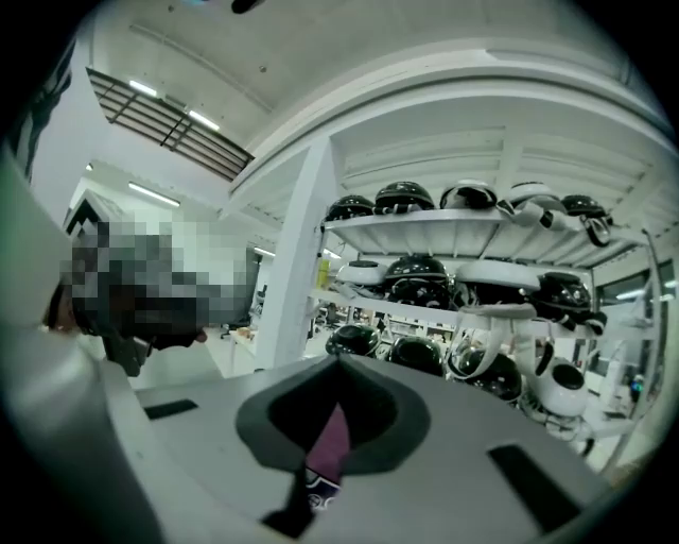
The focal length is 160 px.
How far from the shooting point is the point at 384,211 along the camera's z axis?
71.9cm

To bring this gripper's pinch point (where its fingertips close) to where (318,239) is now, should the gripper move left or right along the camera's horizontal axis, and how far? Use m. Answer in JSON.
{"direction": "left", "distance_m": 0.121}

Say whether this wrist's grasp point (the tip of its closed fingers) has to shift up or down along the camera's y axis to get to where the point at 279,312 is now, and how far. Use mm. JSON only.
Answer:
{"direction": "down", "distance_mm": 173}

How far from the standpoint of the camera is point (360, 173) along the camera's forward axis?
175.0 centimetres

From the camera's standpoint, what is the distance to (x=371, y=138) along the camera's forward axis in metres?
1.020

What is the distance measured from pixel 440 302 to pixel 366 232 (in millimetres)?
579

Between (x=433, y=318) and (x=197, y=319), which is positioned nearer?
(x=197, y=319)

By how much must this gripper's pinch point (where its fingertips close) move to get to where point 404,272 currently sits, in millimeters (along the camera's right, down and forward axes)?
(278, -57, 529)

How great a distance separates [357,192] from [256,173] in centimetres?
145.6

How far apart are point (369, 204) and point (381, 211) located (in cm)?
23.8

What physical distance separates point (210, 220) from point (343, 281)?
4080 millimetres

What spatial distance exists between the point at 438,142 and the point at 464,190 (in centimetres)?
112.5

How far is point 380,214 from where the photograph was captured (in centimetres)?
74.8

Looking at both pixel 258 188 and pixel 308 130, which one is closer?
pixel 308 130

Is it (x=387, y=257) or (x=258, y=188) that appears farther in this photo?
(x=258, y=188)

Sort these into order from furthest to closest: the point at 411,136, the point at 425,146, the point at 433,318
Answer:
the point at 425,146, the point at 411,136, the point at 433,318

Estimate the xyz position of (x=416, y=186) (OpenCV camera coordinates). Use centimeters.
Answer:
(38.2, -43.2, 69.1)

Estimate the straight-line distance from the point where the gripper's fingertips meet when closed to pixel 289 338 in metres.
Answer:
0.907

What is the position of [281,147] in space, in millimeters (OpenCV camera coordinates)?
(-657, -1443, 1491)

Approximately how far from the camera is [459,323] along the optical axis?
478 mm

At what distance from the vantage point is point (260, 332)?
3.111 ft

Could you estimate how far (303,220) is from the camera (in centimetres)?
94.5

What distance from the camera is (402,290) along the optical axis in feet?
2.029

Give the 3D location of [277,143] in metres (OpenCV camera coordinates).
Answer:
(-0.704, -1.476, 1.464)

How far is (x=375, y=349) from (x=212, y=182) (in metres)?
3.646

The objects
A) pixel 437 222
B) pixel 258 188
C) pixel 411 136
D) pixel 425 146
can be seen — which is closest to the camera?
pixel 437 222

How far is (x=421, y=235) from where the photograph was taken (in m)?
0.853
